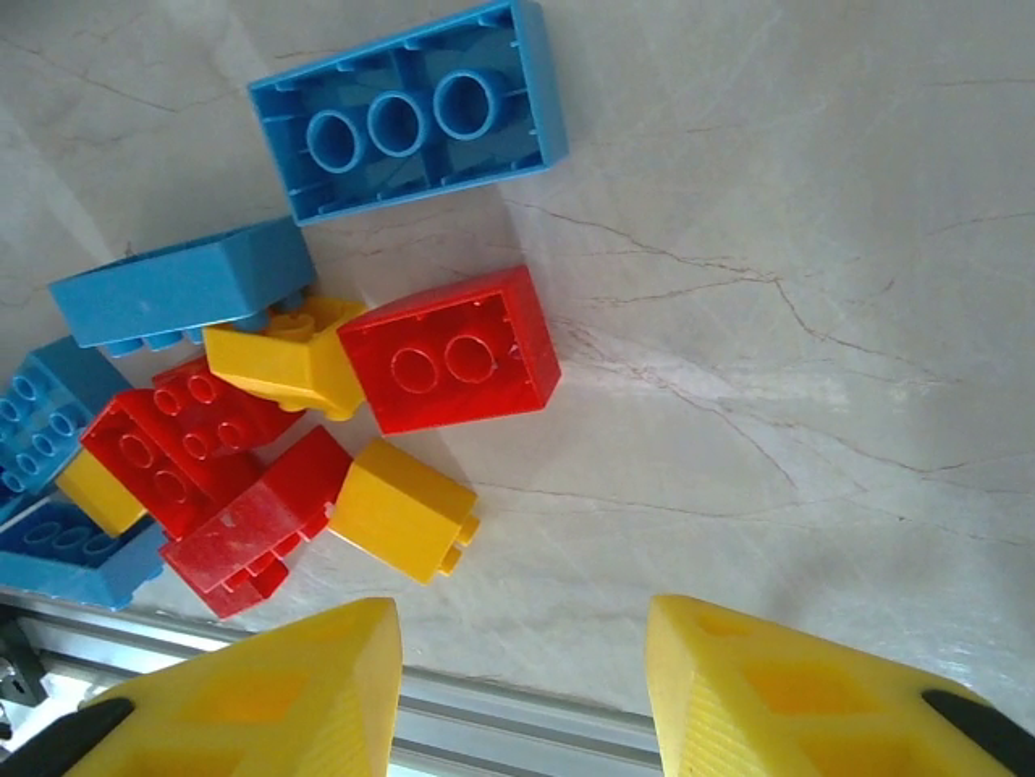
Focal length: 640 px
In the image, the blue lego at <152, 298> is, relative to the yellow lego at <400, 510>, on the left.
Since the blue lego at <152, 298> won't move, the red lego at <461, 352> must go to the left in the image to meet it.
Since the red lego at <461, 352> won't move, the yellow brick at <88, 484> must go to the right in the image to meet it.
With the yellow brick at <88, 484> as reference, camera depth of the red lego at <461, 352>: closer.
Vertical direction in the photo, the yellow lego at <400, 510> to the blue lego at <152, 298>: up.
